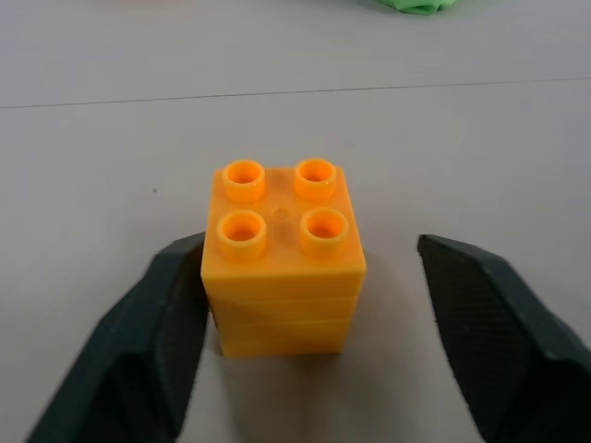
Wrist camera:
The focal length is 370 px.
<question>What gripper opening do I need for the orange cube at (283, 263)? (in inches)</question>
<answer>1.3in</answer>
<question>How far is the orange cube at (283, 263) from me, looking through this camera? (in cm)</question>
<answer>7.3cm</answer>
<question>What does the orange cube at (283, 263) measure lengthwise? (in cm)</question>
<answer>4.8cm</answer>
